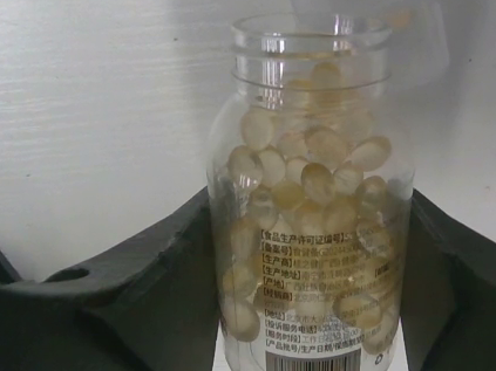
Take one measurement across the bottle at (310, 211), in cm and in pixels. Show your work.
True size ≈ 4.9 cm
Endpoints: (211, 211), (408, 211)
Size in pixels = 408 - 211 = 197 px
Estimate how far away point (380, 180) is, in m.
0.10
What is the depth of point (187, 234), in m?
0.10
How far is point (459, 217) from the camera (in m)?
0.20
